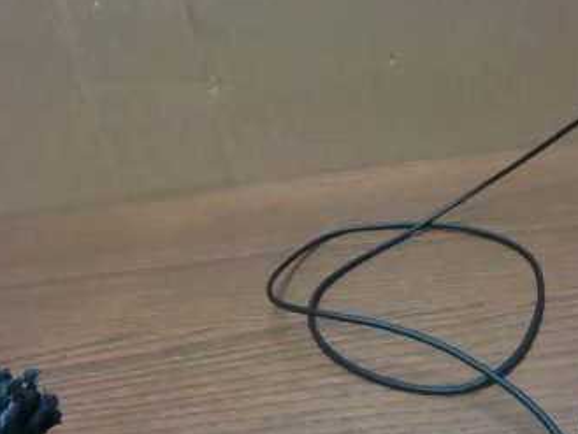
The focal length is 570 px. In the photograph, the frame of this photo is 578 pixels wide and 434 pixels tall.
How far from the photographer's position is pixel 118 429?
36.0 cm

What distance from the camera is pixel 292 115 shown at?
619mm

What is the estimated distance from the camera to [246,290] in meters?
0.463

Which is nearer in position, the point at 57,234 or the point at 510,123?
the point at 510,123

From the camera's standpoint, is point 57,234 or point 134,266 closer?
point 134,266

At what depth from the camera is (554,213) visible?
0.468m

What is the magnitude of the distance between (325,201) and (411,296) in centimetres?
18.6

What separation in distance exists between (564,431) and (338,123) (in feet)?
1.308

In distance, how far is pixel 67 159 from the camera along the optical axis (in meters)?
0.679

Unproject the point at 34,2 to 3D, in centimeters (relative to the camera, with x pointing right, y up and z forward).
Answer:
(-26.7, 22.5, 59.9)

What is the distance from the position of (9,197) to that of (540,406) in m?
0.641

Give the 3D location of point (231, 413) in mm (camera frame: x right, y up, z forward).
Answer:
(-34, -119, 351)

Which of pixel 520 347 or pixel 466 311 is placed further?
pixel 466 311

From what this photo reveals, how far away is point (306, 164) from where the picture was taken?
25.28 inches

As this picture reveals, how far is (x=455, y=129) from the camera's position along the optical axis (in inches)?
23.69

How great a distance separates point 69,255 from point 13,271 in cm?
5.7

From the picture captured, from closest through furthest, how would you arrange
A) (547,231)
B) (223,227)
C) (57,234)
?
(547,231) < (223,227) < (57,234)

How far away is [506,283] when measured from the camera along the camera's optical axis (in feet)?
1.320

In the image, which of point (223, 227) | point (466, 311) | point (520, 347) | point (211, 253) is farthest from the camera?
point (223, 227)

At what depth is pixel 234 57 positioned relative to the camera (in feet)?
1.962

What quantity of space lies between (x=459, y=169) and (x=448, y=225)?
0.394 ft

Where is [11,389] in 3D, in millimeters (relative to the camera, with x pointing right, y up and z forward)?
(-42, -26, 90)

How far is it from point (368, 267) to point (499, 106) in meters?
0.256
